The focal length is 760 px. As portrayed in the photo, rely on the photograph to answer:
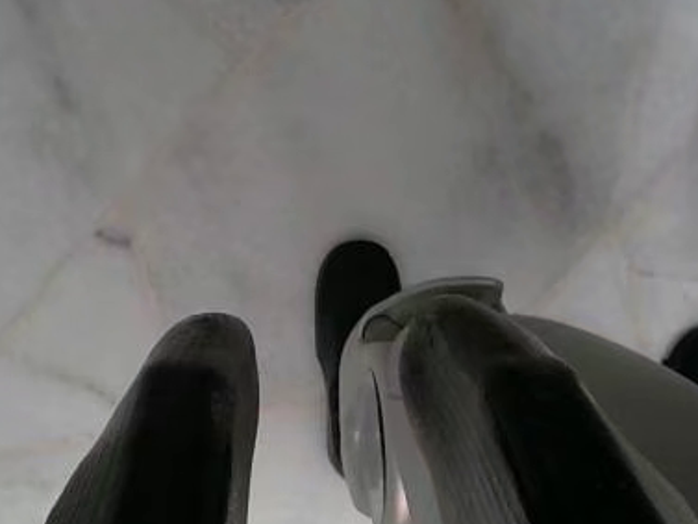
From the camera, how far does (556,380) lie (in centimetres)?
7.7

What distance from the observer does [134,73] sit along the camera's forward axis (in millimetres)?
627

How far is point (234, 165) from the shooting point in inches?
24.88

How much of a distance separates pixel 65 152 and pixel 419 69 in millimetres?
305

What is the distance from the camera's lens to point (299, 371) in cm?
63.7

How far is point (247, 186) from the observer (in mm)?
633

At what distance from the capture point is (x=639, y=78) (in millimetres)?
653

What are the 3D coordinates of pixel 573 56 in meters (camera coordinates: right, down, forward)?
(0.183, -0.169, 0.649)

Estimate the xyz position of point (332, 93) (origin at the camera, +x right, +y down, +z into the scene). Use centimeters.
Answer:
(-1.5, -13.9, 63.5)

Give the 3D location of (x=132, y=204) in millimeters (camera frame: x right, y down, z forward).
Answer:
(-184, -48, 629)

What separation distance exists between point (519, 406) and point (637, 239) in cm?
62.3

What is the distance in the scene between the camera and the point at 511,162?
0.646 m

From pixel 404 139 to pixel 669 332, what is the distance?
0.892ft

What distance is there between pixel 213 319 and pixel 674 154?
2.074 ft

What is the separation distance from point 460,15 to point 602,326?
0.284 meters

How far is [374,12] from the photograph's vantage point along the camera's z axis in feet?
2.089

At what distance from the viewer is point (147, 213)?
0.630m
